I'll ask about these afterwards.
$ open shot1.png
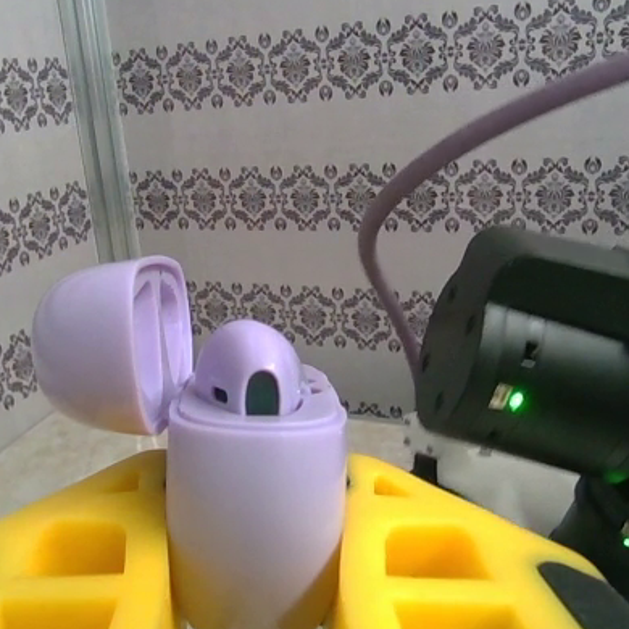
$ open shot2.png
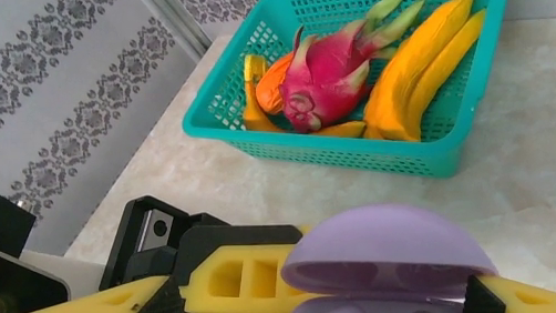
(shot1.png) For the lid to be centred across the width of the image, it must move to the right.
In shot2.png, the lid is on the right.
